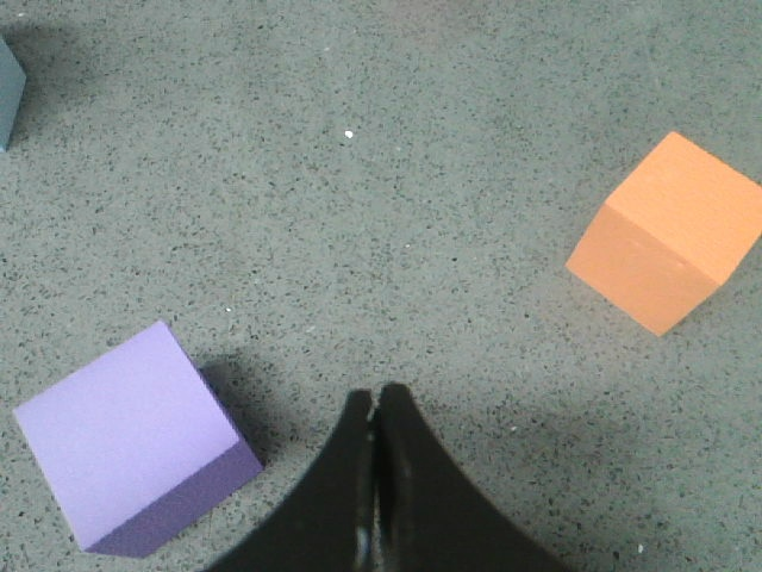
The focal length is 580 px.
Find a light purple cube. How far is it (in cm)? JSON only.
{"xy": [136, 446], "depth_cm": 21.2}
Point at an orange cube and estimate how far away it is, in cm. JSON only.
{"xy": [670, 235], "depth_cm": 26.0}
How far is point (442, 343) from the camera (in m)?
0.298
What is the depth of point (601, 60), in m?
0.397
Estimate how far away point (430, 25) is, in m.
0.406
